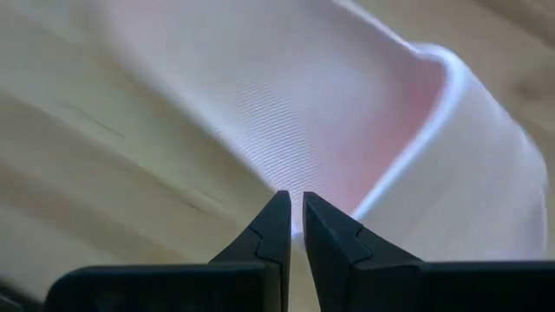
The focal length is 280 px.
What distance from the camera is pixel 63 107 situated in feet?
0.553

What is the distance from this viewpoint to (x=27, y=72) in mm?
165

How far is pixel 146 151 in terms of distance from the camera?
17.1cm

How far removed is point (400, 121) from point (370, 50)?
0.135ft

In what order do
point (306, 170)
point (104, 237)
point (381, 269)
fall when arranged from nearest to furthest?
point (381, 269) < point (306, 170) < point (104, 237)

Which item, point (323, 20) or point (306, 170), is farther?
point (306, 170)

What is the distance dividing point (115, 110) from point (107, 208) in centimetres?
6.7

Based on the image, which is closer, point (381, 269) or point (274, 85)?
point (381, 269)

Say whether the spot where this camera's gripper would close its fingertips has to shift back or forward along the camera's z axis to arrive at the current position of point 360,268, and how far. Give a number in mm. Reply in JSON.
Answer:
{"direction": "back", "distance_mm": 52}

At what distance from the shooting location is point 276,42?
0.484ft

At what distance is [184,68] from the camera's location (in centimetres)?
15.6

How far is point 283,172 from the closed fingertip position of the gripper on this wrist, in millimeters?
58

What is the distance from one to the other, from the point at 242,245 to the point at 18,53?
0.190 meters

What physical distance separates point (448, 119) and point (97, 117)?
0.649 ft

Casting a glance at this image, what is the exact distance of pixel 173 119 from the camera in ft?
0.539

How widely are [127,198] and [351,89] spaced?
154mm

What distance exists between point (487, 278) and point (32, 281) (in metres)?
0.281

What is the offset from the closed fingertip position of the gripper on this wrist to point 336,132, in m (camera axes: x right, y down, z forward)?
(0.023, -0.032, 0.048)

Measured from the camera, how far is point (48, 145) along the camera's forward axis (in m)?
0.176

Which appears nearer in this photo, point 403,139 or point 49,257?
point 403,139

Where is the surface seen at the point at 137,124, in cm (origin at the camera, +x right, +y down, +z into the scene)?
(-8.3, -1.9, 16.7)

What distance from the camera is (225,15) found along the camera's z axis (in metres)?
0.146

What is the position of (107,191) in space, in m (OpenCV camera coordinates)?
(-0.109, 0.023, 0.181)

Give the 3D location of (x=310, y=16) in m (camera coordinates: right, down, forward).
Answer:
(0.018, -0.071, 0.143)

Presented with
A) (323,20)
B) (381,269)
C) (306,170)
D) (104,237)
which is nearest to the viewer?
(381,269)

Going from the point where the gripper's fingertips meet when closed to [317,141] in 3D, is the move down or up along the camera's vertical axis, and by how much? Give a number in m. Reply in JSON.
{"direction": "up", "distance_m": 0.027}

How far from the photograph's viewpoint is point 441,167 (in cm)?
15.2
